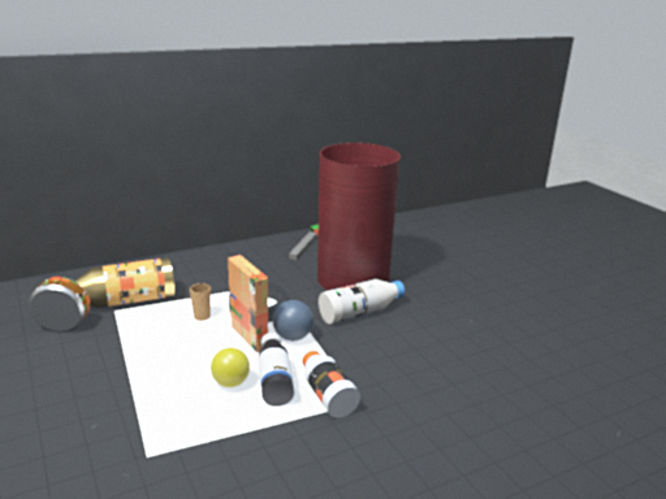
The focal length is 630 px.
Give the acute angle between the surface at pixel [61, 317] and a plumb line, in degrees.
0°
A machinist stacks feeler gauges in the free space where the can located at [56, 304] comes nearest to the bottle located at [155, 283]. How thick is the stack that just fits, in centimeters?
1.7 cm
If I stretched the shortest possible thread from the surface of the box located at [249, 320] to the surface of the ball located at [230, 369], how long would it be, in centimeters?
5.2 cm
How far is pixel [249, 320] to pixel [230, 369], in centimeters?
11.8 cm
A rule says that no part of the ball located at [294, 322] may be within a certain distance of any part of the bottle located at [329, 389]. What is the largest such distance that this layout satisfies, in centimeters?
6.2 cm
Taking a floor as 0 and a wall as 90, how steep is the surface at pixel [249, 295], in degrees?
90°
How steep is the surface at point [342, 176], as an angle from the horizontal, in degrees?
90°
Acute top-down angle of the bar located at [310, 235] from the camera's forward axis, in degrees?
18°
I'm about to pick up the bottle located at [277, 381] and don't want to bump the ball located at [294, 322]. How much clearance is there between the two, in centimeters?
1.3 cm
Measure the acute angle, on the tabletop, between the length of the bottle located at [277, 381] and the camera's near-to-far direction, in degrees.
10°
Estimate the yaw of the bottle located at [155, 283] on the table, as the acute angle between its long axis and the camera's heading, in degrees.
67°
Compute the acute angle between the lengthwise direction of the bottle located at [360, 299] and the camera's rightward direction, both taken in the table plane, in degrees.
30°
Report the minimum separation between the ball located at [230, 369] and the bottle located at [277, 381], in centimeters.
1.2 cm
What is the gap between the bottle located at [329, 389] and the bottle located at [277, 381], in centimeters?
1.7 cm
